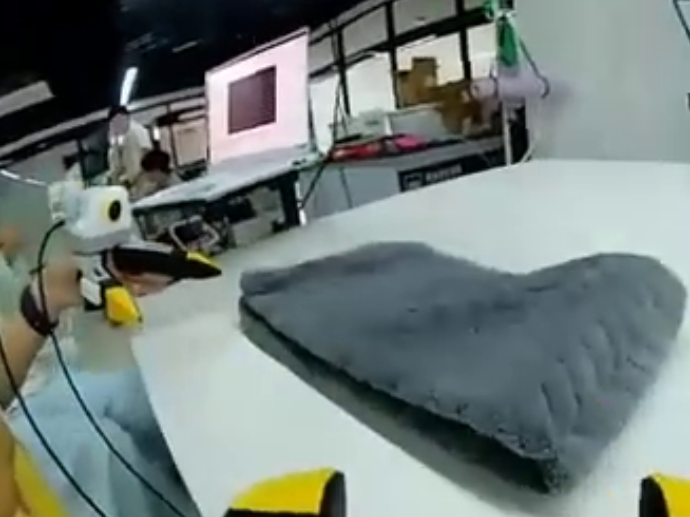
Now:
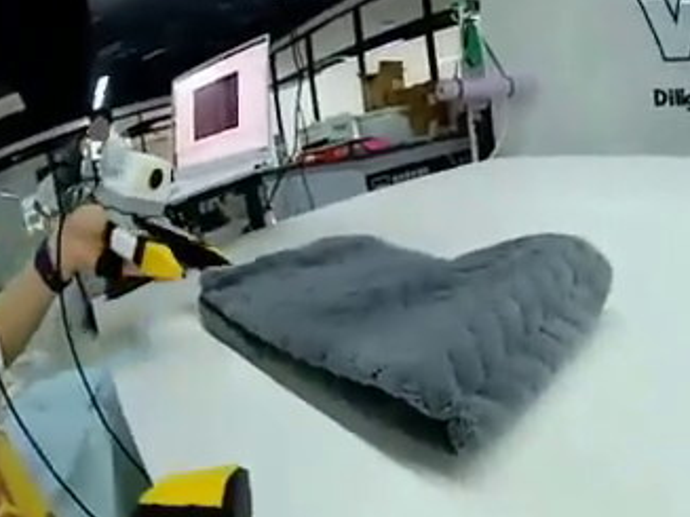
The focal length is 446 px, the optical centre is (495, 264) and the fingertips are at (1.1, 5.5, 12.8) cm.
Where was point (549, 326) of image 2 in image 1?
[636, 357]
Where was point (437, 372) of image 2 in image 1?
[532, 410]
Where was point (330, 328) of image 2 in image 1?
[395, 350]
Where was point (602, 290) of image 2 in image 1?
[678, 313]
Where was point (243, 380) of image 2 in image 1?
[295, 398]
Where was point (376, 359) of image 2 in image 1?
[459, 392]
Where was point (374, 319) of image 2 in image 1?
[445, 343]
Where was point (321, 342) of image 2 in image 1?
[390, 368]
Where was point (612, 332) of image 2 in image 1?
[686, 354]
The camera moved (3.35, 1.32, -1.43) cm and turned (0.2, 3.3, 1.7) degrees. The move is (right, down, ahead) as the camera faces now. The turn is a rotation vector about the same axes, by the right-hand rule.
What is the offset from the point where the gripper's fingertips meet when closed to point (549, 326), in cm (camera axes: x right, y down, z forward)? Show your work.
Match in image 1: (636, 357)
Lens distortion: too large to triangulate
Depth ≈ 25.0 cm
Right of the camera = (x − centre x) × depth / focal length = (549 − 495) × 25.0 / 446 = 3.0 cm
Down from the camera = (y − centre y) × depth / focal length = (326 − 264) × 25.0 / 446 = 3.5 cm
Offset = (right, down, depth) − fingertips = (3.0, 3.5, 25.0) − (1.1, 5.5, 12.8) = (1.9, -2.0, 12.2) cm
Would the fingertips close on that exact spot? no
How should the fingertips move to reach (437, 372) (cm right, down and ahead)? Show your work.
Match in image 1: (532, 410)
Lens distortion: small
Without the rotation = (532, 410) rotated by (-0.2, -3.3, -1.7) degrees = (511, 410)
Parallax in x = 511 − 437 = 74 px
Pixels from centre = 511 − 495 = 16 px
Depth = (focal length × move right − pixels from centre × move ahead) / parallax = (446 × 3.35 − 16 × (-1.43)) / 74 = (1494.1 − (-22.88)) / 74 = 1516.98 / 74 = 20.5 cm
Right of the camera ≈ -2.7 cm
Down from the camera ≈ 5.1 cm
Offset = (right, down, depth) − fingertips = (-2.7, 5.1, 20.5) − (1.1, 5.5, 12.8) = (-3.8, -0.4, 7.7) cm
Would the fingertips close on that exact spot? no
